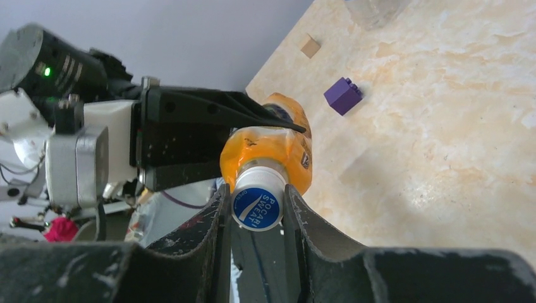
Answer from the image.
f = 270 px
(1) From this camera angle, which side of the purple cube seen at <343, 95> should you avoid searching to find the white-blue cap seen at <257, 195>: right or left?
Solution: Right.
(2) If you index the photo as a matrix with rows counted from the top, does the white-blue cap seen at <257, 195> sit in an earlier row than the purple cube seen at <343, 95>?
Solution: No.
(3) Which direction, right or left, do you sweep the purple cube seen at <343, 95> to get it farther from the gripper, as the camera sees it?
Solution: Right.
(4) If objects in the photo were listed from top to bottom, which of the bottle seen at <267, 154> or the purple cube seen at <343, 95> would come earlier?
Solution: The purple cube.
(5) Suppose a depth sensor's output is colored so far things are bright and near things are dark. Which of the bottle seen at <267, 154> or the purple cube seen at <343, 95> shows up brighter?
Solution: The purple cube.
